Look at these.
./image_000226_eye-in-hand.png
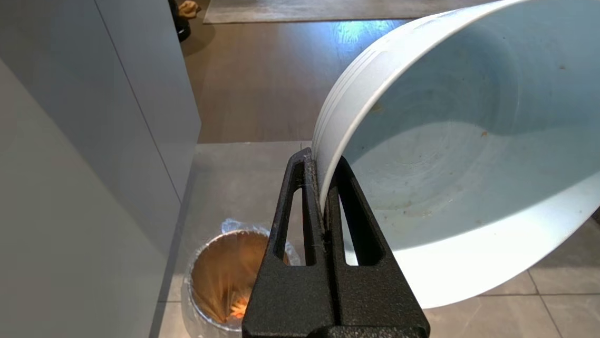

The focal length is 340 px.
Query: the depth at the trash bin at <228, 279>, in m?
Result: The depth is 0.737 m.
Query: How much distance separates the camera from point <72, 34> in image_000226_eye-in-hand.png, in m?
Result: Point <72, 34> in image_000226_eye-in-hand.png sits about 0.483 m away.
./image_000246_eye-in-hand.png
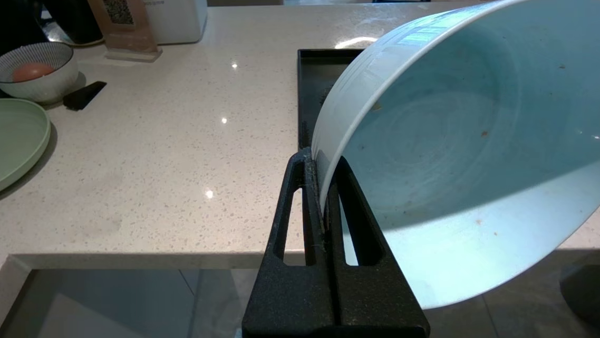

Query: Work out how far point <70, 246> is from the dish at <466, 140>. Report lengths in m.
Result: Approximately 0.380 m.
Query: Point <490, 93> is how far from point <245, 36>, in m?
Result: Somewhere around 0.563 m.
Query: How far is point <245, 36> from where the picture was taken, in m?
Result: It's 0.670 m away.
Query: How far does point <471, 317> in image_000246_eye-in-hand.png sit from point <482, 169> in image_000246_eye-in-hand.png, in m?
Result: That's roughly 1.110 m.
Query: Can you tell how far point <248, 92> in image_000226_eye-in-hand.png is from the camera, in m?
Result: It's roughly 1.476 m from the lens.
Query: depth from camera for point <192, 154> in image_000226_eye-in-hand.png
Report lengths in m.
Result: About 1.075 m from the camera.
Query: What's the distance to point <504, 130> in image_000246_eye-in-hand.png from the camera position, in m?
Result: It's about 0.203 m away.
